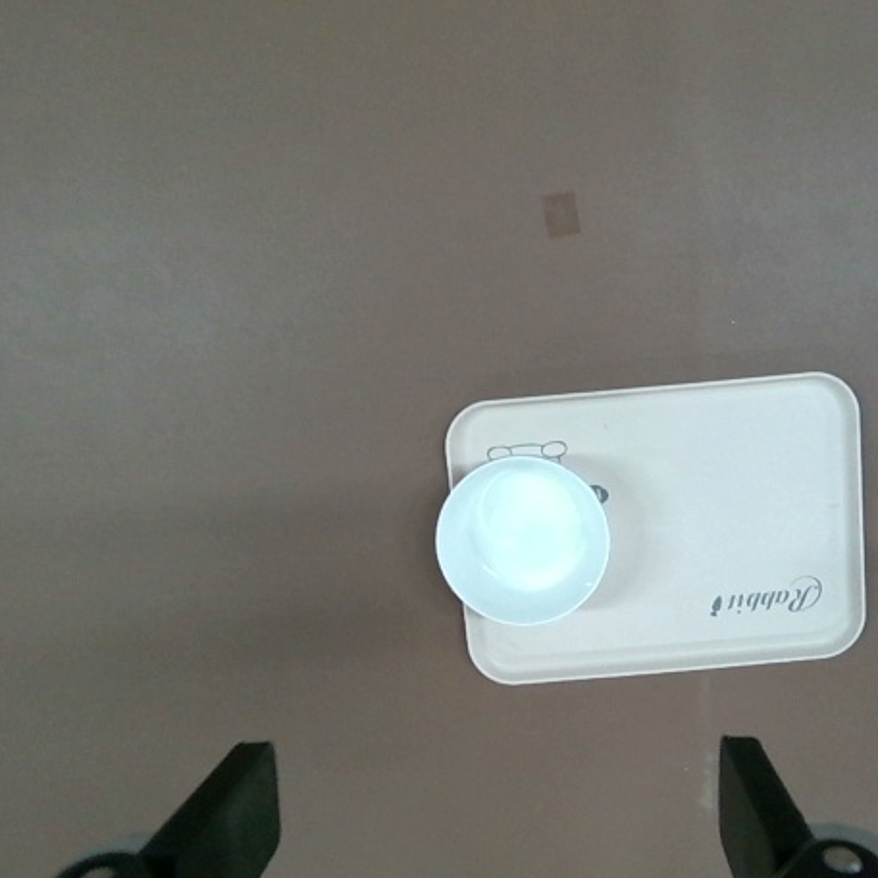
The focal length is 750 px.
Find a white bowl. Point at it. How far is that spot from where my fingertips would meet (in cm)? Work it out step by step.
Where the fingertips would meet: pixel (502, 752), depth ≈ 16.4 cm
White bowl: pixel (524, 540), depth ≈ 55.1 cm
Forward = object depth - fingertip depth = 55.1 - 16.4 = 38.7 cm
Right of the fingertips ≈ -0.8 cm
Down from the fingertips ≈ -1.1 cm
Distance = sqrt(forward^2 + right^2 + down^2) = sqrt(38.7^2 + (-0.8)^2 + (-1.1)^2) = 38.7 cm
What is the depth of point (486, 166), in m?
0.530
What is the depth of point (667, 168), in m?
0.530
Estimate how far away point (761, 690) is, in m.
0.585
